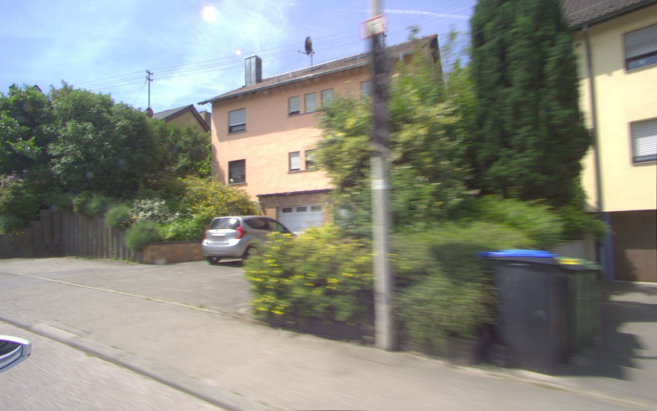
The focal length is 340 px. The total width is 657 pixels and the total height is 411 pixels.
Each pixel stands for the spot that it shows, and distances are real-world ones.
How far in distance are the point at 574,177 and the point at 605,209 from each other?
598 centimetres

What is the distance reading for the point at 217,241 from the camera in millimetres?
10250

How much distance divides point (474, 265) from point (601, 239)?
32.2 ft

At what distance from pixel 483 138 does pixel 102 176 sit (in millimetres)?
12526

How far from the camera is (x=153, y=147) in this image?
1416 cm

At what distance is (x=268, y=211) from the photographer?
50.8 ft

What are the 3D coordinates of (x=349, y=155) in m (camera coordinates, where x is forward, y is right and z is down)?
(5.88, 0.36, -0.95)

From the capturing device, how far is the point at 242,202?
14.1 m

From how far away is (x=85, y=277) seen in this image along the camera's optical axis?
7.60 metres

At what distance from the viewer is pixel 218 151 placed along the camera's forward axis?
19.5 m

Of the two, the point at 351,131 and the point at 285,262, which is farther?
the point at 351,131

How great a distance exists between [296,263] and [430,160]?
105 inches

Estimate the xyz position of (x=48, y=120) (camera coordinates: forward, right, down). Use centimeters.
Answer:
(1249, -1044, -326)

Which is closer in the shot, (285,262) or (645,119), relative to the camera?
(285,262)

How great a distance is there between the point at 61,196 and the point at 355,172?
11359mm

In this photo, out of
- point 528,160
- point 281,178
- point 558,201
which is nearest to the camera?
point 528,160

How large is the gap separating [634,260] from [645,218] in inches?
51.0

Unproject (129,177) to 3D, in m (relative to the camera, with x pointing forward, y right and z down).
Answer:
(12.98, -7.72, -1.27)

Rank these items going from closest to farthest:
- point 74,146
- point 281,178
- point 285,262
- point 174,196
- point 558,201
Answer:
1. point 285,262
2. point 558,201
3. point 74,146
4. point 174,196
5. point 281,178

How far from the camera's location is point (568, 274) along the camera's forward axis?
3411 millimetres

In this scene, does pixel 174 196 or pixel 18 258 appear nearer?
pixel 18 258

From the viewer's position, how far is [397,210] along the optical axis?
4947 mm

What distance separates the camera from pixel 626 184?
10.3 meters
